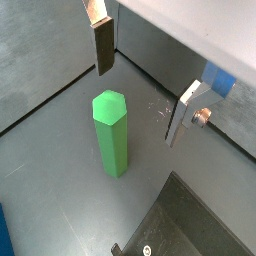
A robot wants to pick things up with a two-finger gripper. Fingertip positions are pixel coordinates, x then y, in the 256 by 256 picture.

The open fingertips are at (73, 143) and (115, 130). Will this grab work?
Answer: No

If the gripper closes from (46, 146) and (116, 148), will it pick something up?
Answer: No

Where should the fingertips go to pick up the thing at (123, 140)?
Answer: [[88, 133], [135, 124]]

